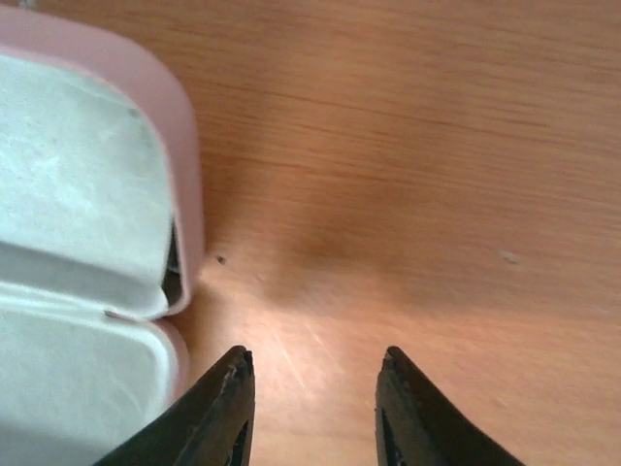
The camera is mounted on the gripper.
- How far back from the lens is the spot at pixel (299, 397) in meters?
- 0.121 meters.
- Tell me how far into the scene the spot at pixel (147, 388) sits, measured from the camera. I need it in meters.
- 0.106 meters.
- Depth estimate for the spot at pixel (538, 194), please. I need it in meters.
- 0.099 meters.
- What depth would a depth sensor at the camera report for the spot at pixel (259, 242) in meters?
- 0.108 meters.
